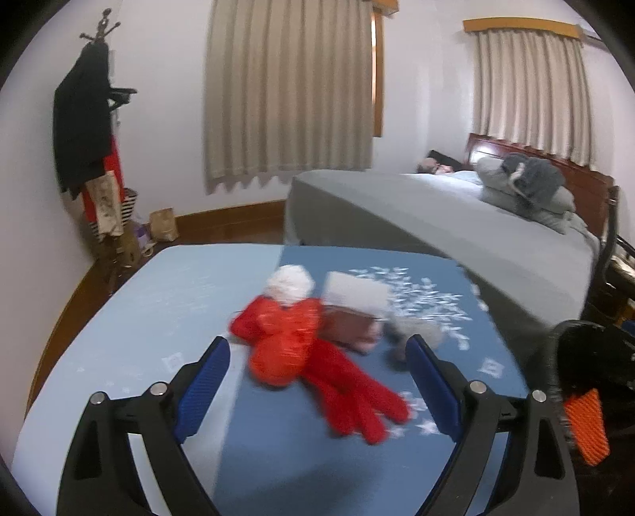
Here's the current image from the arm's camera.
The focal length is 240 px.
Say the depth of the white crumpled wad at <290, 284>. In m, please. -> Roughly 0.287m
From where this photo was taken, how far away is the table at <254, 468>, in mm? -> Roughly 131mm
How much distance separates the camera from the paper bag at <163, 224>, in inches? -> Roughly 64.4in
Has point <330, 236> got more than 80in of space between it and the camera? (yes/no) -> No
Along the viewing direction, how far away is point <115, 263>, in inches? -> Roughly 41.8in
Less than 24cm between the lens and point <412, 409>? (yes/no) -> Yes
